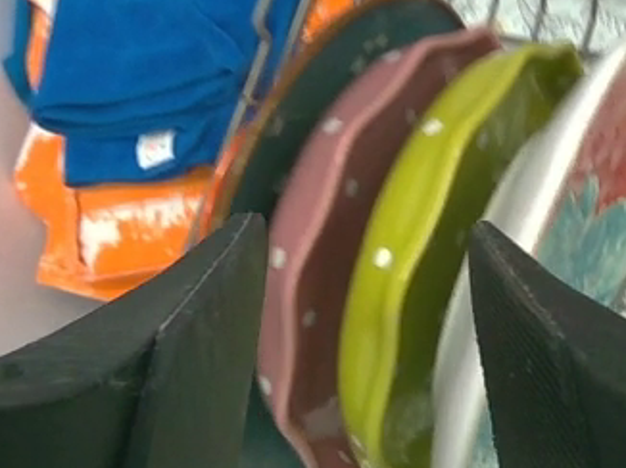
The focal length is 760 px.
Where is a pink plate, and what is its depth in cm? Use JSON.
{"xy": [321, 213], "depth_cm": 23.9}
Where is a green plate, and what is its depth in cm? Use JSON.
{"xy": [394, 20], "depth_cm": 29.3}
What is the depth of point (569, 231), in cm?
31.2
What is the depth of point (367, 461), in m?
0.241
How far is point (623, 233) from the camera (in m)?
0.360
